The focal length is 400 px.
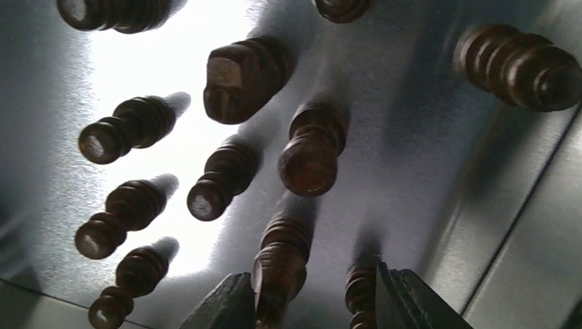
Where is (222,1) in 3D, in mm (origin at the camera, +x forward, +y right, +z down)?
(110, -19, -45)

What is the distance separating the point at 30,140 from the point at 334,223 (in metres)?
0.105

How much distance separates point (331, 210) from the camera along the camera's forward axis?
12.9cm

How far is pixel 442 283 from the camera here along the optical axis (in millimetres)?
133

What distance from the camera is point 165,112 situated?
0.123 metres

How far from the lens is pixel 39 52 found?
0.408 ft

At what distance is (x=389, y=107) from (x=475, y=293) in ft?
0.235

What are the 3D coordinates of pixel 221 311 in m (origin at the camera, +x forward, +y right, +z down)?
(0.073, -0.012, 0.026)

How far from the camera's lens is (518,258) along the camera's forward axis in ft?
0.402

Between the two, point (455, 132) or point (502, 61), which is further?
point (455, 132)

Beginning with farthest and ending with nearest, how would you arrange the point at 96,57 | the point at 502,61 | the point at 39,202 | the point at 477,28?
the point at 39,202 > the point at 96,57 > the point at 477,28 > the point at 502,61

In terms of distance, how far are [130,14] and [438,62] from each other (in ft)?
0.270

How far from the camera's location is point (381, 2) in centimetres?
10.4

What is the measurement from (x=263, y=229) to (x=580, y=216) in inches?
3.82

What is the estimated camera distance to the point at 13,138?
5.41 inches

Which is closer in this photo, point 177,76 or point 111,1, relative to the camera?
point 111,1

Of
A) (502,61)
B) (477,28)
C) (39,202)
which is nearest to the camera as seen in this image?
(502,61)

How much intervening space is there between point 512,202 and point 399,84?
51 mm

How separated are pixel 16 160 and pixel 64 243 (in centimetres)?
3.4

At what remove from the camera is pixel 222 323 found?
0.071 m

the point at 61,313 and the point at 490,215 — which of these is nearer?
the point at 490,215

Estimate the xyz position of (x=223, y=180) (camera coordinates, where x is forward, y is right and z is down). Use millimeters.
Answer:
(110, -18, 4)

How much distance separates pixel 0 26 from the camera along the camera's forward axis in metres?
0.123
